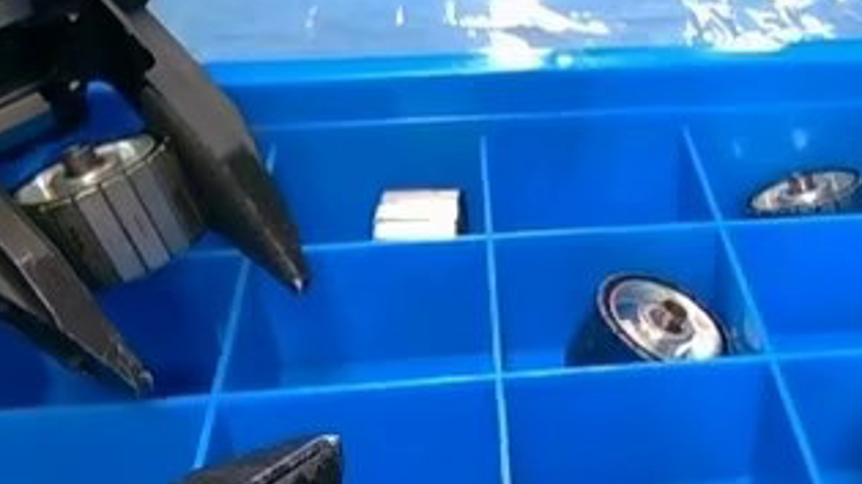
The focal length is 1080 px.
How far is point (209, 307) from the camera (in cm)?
24.0
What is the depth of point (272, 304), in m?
0.241
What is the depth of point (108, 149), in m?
0.216
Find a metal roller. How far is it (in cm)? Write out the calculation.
Pixel: (116, 206)
Edges: (72, 147), (160, 266)
Size in the image = √((160 - 72)² + (266 - 147)²) = 148 px
Physical size ≈ 2.8 cm
Depth = focal length · physical size / size in the image = 1080 · 2.8 / 148 = 20.4 cm
